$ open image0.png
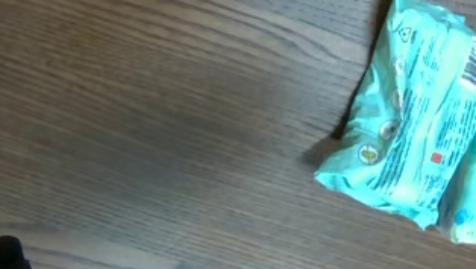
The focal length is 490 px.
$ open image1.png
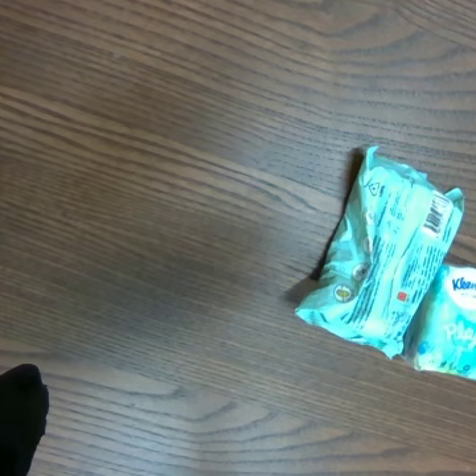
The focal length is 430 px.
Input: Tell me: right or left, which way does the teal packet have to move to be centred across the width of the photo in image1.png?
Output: left
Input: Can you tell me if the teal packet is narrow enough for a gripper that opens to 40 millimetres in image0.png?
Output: no
